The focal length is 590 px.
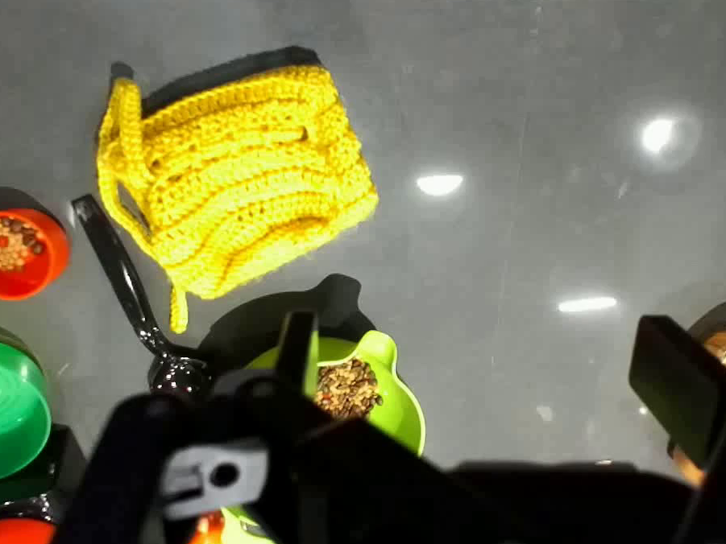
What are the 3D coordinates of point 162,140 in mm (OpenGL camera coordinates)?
(-138, 91, -410)

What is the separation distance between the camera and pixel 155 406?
0.10 metres

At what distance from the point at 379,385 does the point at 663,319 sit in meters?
0.41

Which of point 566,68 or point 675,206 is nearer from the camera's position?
point 566,68

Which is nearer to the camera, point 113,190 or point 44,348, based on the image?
point 113,190

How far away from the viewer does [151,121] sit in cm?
41.5

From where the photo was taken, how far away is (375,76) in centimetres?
46.1

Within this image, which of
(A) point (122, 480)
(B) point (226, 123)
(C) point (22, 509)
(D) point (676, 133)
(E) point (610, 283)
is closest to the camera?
(A) point (122, 480)

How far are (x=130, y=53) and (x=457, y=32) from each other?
243mm

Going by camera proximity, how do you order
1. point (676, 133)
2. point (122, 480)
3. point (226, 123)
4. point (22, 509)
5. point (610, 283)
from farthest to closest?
1. point (610, 283)
2. point (676, 133)
3. point (22, 509)
4. point (226, 123)
5. point (122, 480)

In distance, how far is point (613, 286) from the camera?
2.027 ft

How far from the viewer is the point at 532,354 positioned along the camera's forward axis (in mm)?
629

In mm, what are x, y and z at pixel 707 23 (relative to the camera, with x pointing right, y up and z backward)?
(303, 219, -517)

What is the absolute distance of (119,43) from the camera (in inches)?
16.05

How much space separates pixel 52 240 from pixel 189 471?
37.2cm

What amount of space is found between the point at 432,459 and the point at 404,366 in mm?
136

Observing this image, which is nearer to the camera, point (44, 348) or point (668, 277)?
point (44, 348)

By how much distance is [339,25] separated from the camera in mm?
439

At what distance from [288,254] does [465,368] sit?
0.25 meters

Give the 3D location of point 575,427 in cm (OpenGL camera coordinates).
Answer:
(25.2, -18.5, -69.7)

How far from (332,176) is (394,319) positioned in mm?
182

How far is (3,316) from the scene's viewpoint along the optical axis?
1.538ft

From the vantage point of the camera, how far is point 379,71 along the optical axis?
0.46 metres
